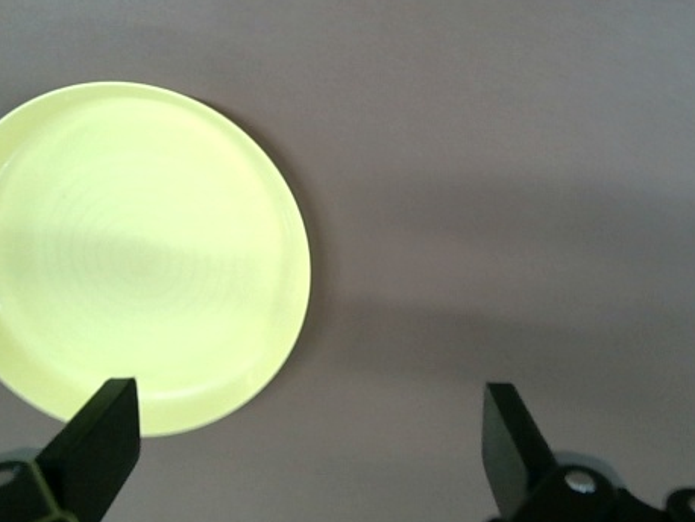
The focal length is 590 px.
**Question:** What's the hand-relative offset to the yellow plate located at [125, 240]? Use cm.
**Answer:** 10.9cm left, then 1.3cm up, then 14.6cm forward

